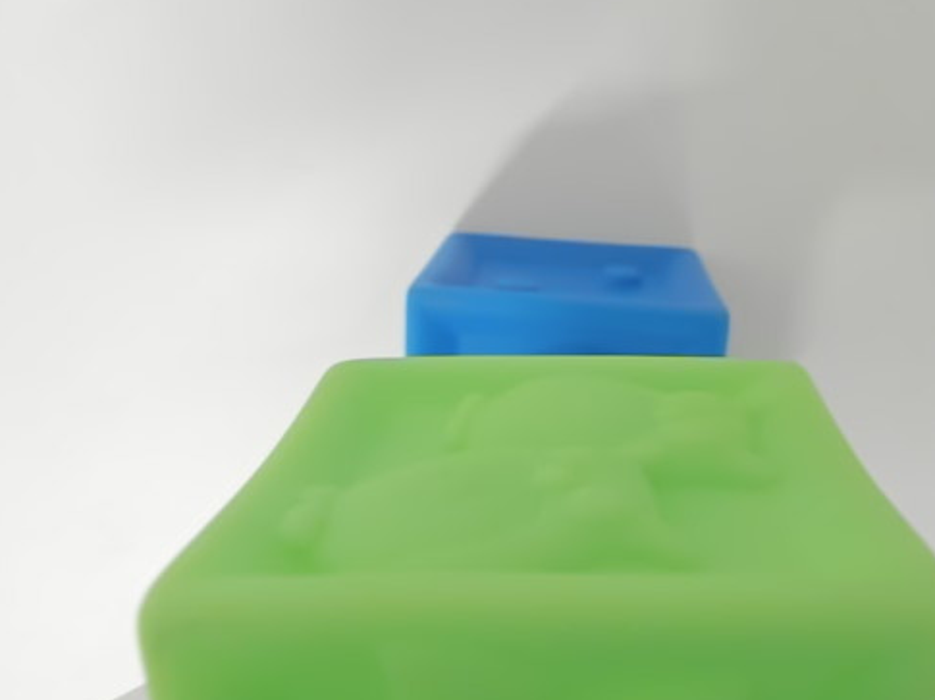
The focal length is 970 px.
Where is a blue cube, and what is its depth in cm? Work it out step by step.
Location: (494, 294)
Edge pixels: (409, 293), (718, 295)
Size in the image = sqrt((718 - 409)^2 + (295 - 293)^2) = 309 px
Actual size ≈ 5.4 cm
Distance from the camera = focal length * actual size / size in the image = 970 * 5.4 / 309 = 17.0 cm
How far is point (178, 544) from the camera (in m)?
0.228
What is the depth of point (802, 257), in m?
0.207
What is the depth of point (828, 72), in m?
0.197
